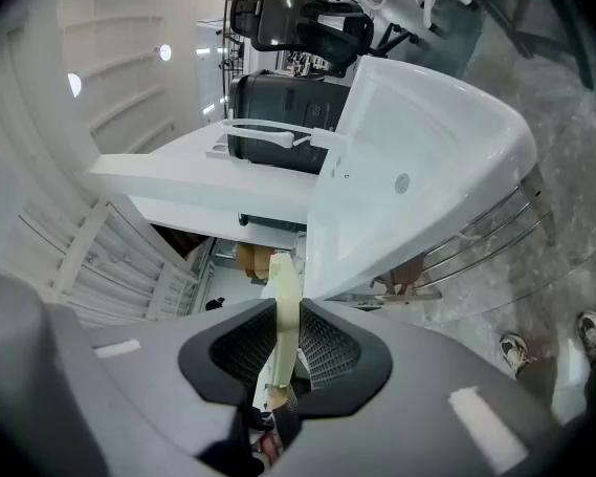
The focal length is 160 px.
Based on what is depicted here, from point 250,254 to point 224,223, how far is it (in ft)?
1.51

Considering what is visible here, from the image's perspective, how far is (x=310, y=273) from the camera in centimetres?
64.7

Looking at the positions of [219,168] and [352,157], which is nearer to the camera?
[352,157]

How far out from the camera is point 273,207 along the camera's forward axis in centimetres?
85.0

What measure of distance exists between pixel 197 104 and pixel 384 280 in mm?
6503

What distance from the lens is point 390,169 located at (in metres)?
0.41

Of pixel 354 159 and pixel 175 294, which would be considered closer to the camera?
pixel 354 159

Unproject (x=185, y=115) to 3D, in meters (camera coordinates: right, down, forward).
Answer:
(-3.811, -4.111, 3.743)

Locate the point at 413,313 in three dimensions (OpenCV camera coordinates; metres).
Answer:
(0.761, 0.511, 0.885)

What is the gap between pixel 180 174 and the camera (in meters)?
0.72

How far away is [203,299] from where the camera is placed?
3388 mm

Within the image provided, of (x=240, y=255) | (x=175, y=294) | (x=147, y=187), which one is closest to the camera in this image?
(x=147, y=187)

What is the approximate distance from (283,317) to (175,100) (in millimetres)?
6795

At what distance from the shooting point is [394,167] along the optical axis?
0.40 meters

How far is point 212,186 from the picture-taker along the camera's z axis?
0.74 metres

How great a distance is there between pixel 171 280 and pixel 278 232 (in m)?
2.64

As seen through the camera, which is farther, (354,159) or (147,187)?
(147,187)

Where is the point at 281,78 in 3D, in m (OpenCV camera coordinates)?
(-0.081, -0.839, 0.594)

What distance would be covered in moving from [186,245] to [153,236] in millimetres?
1025

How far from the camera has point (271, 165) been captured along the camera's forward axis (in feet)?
3.07

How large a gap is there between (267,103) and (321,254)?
817 mm

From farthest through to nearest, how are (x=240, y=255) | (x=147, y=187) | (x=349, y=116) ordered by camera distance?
(x=240, y=255) > (x=147, y=187) > (x=349, y=116)

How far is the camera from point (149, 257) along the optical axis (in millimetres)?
1939
